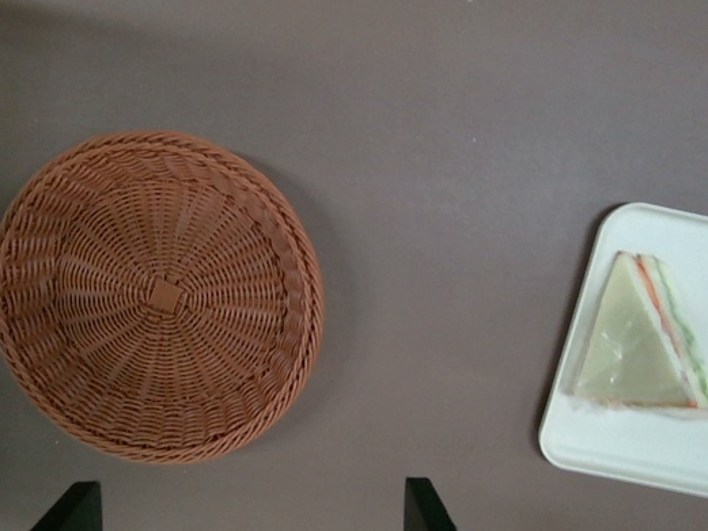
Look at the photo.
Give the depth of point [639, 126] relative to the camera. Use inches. 19.3
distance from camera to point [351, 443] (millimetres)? 524
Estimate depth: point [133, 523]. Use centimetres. 52.9
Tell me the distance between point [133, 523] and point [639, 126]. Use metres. 0.628
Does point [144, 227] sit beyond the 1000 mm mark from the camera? No
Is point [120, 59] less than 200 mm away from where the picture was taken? No
